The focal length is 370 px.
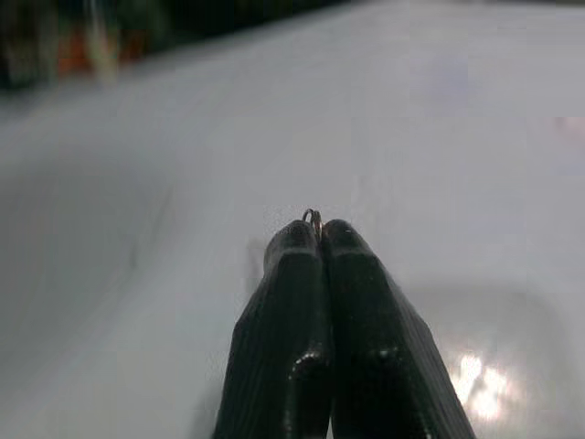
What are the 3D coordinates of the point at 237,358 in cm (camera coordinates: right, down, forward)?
(-0.9, 2.4, 6.2)

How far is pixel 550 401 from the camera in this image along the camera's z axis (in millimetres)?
102

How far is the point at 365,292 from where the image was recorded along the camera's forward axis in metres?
0.066

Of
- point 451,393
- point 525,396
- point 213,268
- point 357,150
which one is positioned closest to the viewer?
point 451,393

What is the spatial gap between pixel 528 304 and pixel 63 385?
0.153 m

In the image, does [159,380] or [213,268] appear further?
[213,268]

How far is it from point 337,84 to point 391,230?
18.1 centimetres

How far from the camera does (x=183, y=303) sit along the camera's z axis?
0.136 metres

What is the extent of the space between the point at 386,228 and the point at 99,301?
0.119 m

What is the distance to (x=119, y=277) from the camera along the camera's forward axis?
149 mm

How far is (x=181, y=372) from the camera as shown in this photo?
115 millimetres

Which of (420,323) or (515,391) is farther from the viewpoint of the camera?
(515,391)

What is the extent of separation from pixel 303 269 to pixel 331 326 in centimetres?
1.2

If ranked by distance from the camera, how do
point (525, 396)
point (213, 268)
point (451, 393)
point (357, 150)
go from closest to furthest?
1. point (451, 393)
2. point (525, 396)
3. point (213, 268)
4. point (357, 150)

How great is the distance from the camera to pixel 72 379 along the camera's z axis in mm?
116

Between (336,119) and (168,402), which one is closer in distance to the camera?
(168,402)

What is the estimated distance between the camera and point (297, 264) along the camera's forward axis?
2.81 inches

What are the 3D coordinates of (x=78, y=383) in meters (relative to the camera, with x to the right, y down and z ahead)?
(-0.066, 0.052, 0.115)

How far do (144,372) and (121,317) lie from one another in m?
0.026

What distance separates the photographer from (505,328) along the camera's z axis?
119 mm

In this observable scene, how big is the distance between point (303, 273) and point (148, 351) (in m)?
0.080

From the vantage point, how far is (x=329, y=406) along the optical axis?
6.2 centimetres

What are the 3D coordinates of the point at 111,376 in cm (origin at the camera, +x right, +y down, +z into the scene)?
(-5.6, 5.1, 11.6)
